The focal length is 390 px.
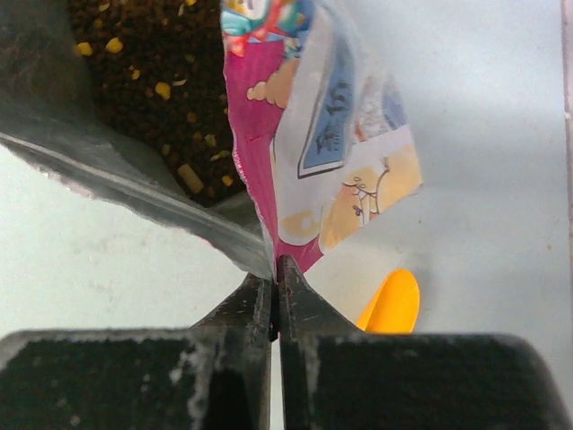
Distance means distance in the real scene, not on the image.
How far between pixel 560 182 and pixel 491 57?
19.9 cm

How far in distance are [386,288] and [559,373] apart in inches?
12.58

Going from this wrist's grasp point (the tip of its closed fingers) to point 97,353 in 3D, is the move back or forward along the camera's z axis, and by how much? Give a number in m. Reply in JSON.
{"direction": "back", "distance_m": 0.116}

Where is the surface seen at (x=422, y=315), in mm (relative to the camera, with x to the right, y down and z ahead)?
(160, 119, 458)

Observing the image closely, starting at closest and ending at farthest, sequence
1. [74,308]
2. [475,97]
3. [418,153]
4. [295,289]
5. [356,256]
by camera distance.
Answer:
[295,289] < [74,308] < [356,256] < [418,153] < [475,97]

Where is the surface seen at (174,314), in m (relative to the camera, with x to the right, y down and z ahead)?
(-0.109, 0.097, 0.369)

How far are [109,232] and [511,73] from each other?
549 mm

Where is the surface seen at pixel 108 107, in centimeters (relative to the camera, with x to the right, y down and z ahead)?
(-14.2, -8.6, 30.2)

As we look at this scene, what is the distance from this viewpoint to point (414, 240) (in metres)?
0.462

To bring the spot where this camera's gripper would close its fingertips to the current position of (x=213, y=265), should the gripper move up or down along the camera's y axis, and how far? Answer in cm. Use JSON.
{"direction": "down", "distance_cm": 3.3}

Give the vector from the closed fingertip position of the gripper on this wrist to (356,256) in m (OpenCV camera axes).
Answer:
(0.083, 0.029, 0.287)

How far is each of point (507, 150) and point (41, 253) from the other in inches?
21.99

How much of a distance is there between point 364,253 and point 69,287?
0.302 metres

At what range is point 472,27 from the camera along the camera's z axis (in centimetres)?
51.5

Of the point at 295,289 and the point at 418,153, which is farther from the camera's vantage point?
the point at 418,153

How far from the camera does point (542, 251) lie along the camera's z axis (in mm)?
527

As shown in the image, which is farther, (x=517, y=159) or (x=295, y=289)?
(x=517, y=159)

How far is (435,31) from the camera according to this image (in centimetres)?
49.5

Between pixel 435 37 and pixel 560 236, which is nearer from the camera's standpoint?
pixel 435 37

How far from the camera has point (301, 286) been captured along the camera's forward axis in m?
0.107

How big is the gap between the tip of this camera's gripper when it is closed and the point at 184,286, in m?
0.250

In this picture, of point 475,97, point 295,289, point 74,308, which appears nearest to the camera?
point 295,289

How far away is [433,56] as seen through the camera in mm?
491

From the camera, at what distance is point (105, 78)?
30.2cm

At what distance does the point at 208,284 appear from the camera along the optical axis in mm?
382

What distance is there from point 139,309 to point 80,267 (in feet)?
0.217

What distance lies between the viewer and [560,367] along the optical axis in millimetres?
523
